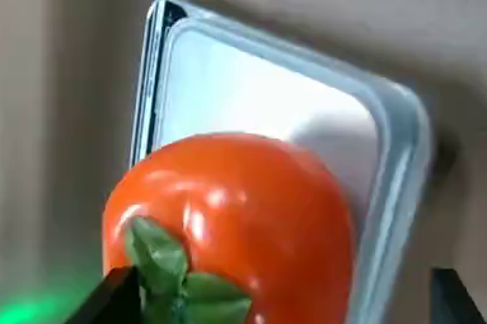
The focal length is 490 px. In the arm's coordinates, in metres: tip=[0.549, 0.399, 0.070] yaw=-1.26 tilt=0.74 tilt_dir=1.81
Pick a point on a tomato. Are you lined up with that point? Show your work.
Tomato: pixel (246, 238)
Spot straight below the gripper: (288, 272)
Offset right in the picture ≈ 0.003 m
Offset up in the picture ≈ 0.017 m
Picture right, in the arm's axes = (cos(yaw), sin(yaw)) = (cos(-1.26), sin(-1.26)) = (0.306, -0.952)
Picture up, in the arm's axes = (-sin(yaw), cos(yaw)) = (0.952, 0.306)
Move = offset right · picture right + offset up · picture up = 0.003 · (0.306, -0.952) + 0.017 · (0.952, 0.306) = (0.017, 0.002) m
Goal = tip + move = (0.549, 0.399) + (0.017, 0.002) = (0.566, 0.401) m
Distance to move = √(0.017² + 0.002²) = 0.017 m
Lined up (within 0.02 m)? 0.017 < 0.02, so yes
